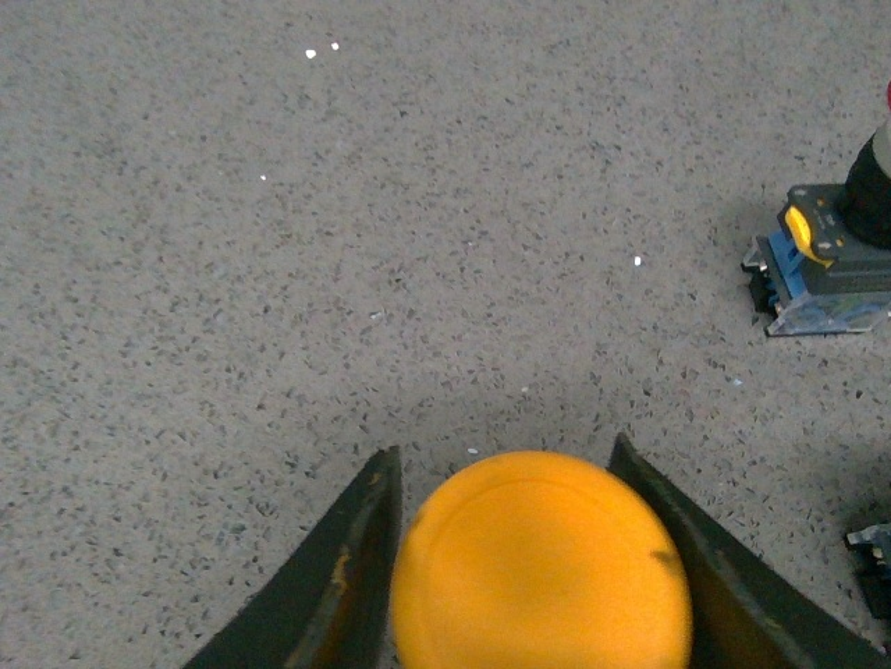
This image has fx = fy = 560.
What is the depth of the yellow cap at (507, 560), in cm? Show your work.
Actual size ≈ 3.7 cm
Edges: (397, 560), (680, 560)
Size in pixels = 680 - 397 = 283 px
Distance from the camera = focal length · actual size / size in pixels = 560 · 3.7 / 283 = 7.3 cm
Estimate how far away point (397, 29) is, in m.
0.255
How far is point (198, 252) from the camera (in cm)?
19.4
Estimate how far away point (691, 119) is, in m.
0.222
